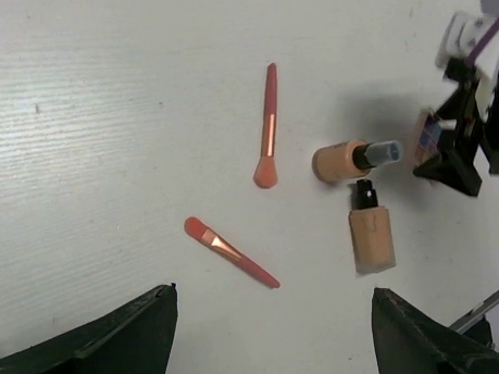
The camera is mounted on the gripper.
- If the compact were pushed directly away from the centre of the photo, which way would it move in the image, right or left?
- right
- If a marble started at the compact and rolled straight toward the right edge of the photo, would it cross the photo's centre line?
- no
